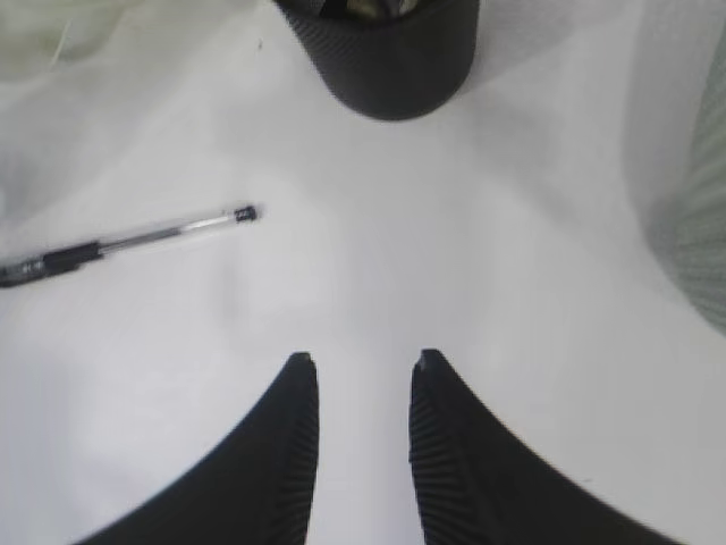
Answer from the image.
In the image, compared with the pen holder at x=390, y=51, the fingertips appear lower.
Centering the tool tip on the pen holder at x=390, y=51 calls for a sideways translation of 0.5 in right.
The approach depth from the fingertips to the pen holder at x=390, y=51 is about 3.9 in.
